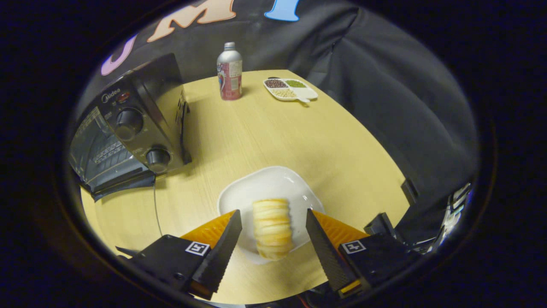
estimated depth of the spot at (336,242) ... 7.4cm
estimated depth of the spot at (196,107) ... 31.1cm
estimated depth of the spot at (238,153) ... 24.3cm
